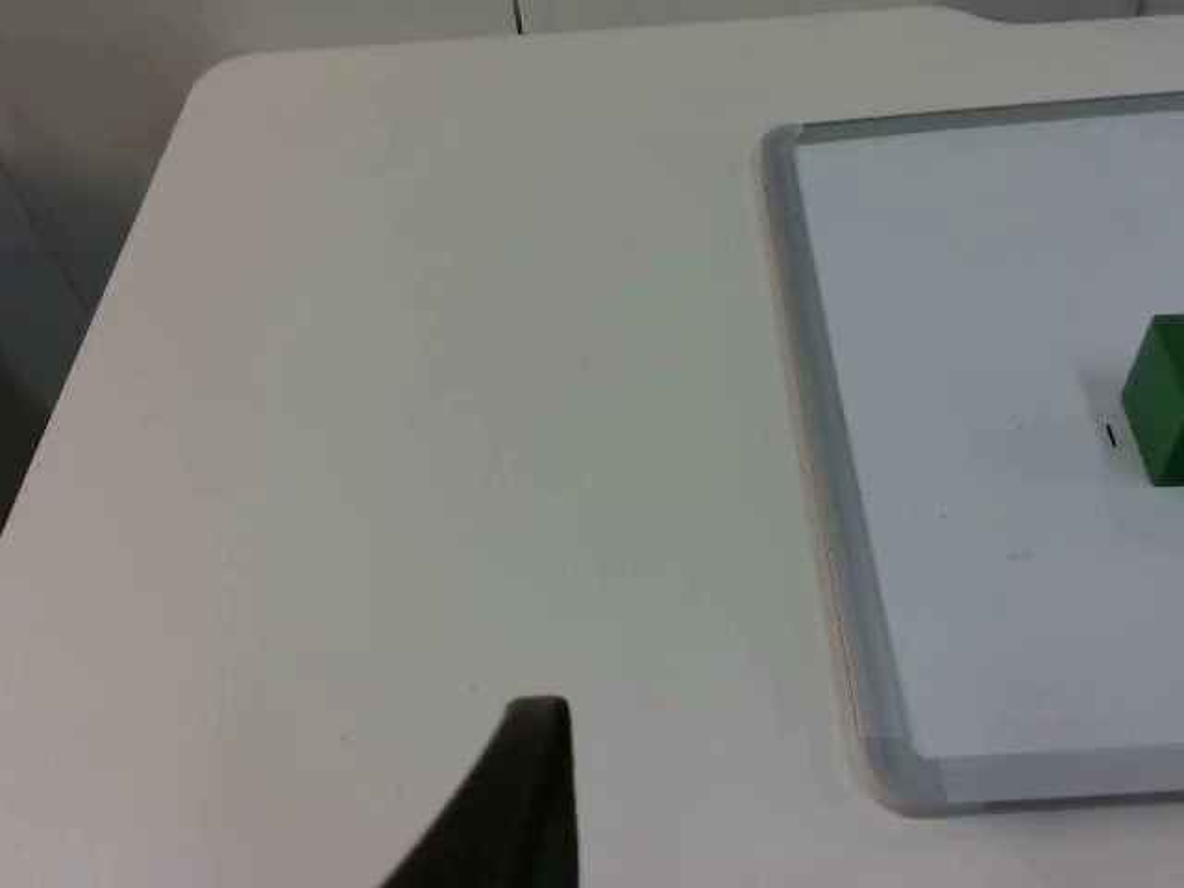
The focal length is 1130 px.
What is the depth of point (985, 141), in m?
0.612
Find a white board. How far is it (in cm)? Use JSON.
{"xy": [996, 263], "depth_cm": 55.1}
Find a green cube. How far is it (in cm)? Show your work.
Location: (1153, 396)
Edges: (1153, 319), (1153, 483)
Apparent span = 483 - 319 = 164 px
Actual span ~ 6.5 cm
Depth = focal length * actual span / apparent span = 1130 * 6.5 / 164 = 44.8 cm
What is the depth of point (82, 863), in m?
0.398
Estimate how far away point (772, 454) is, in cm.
49.0
